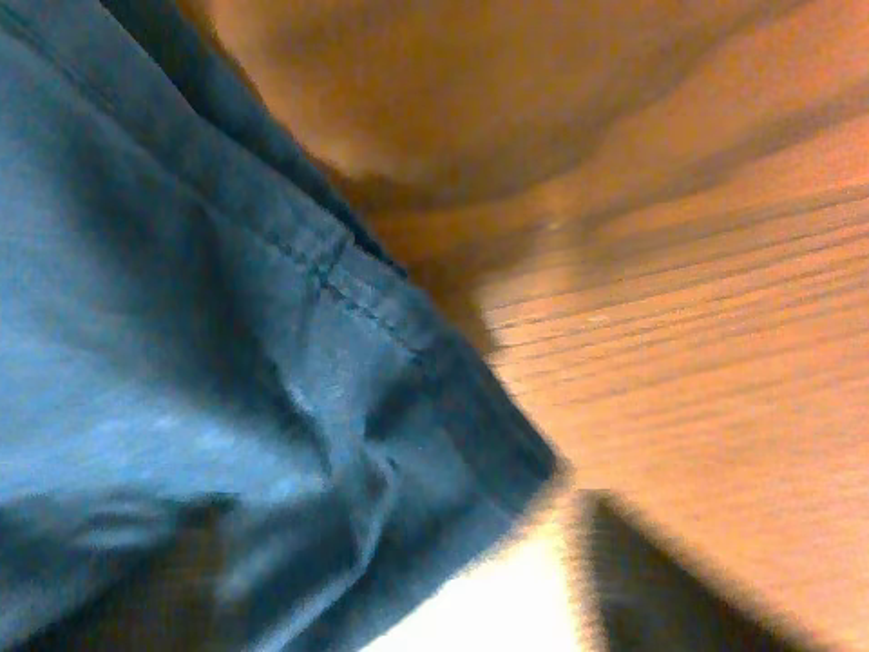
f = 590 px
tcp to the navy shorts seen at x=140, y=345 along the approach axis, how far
About 3.5 centimetres.
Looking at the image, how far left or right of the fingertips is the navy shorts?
5.4 centimetres left.
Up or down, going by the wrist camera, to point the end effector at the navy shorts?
Up.
